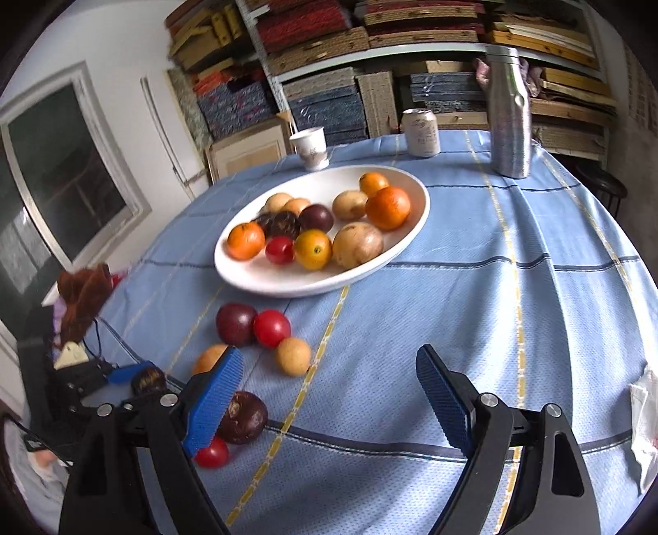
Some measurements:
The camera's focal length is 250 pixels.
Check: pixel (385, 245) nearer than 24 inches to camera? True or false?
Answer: True.
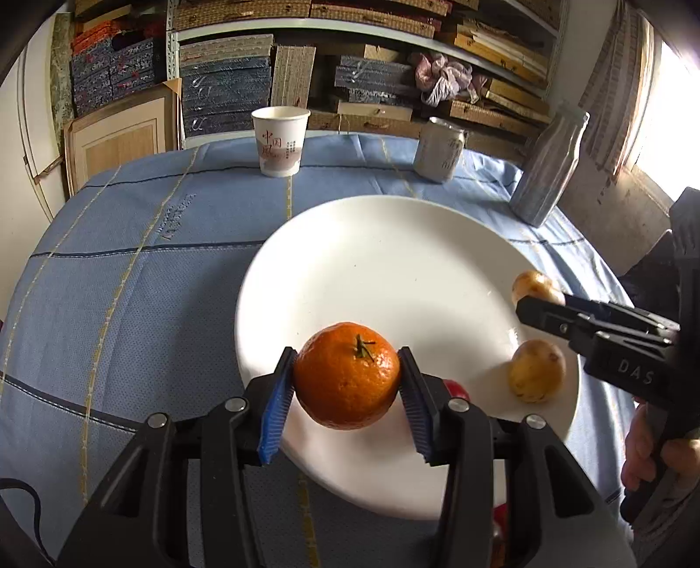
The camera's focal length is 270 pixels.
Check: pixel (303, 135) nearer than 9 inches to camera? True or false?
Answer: False.
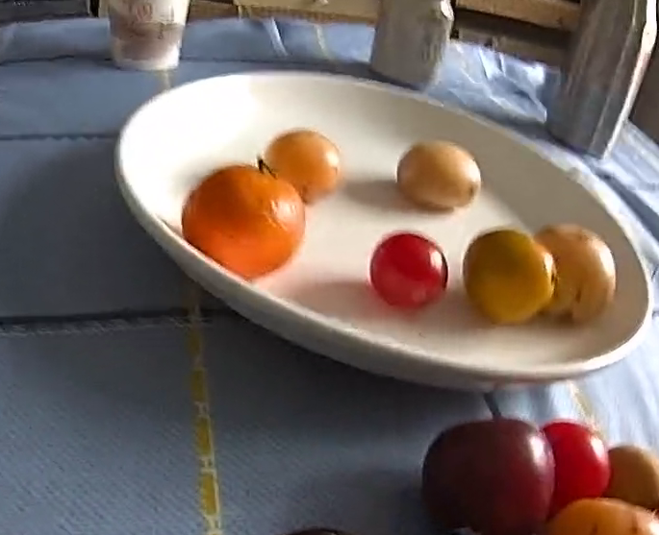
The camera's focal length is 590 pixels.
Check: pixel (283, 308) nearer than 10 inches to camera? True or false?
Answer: True.
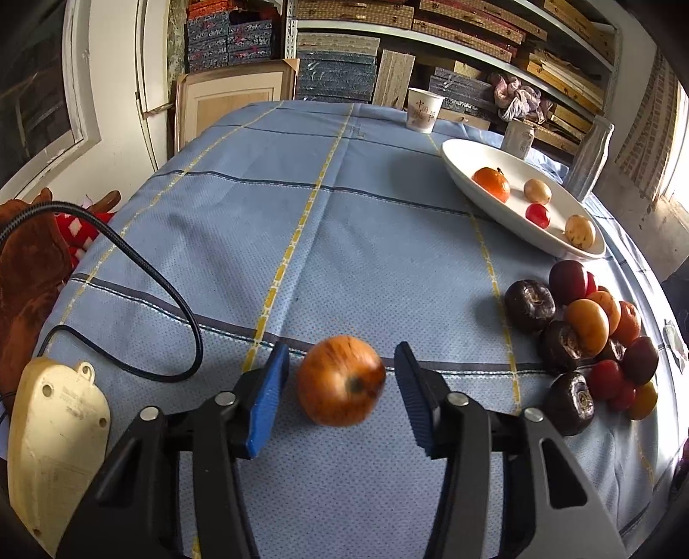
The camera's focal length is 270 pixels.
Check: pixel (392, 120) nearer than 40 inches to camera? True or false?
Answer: True.
